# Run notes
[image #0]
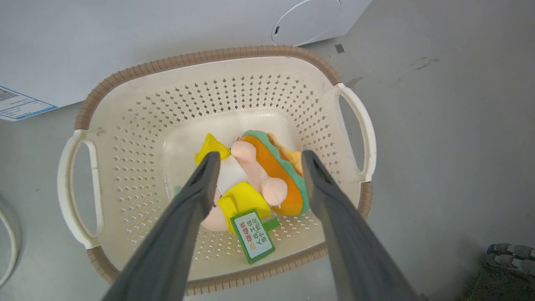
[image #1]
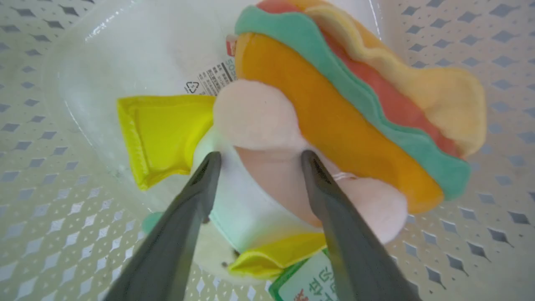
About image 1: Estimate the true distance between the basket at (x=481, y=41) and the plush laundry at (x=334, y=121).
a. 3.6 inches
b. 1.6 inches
a.

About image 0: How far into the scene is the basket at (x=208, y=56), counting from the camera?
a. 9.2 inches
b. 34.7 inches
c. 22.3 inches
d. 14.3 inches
a.

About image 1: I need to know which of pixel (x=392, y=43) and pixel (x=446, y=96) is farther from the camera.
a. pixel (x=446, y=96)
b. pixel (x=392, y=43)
b.

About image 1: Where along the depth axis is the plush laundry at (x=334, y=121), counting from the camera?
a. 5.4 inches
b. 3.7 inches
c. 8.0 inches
b.

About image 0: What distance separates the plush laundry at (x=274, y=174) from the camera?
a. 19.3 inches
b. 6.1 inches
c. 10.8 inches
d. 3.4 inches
c.

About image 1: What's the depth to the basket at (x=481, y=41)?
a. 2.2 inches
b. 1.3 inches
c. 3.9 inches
c.

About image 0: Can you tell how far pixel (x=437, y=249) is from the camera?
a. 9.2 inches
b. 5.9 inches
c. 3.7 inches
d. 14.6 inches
d.

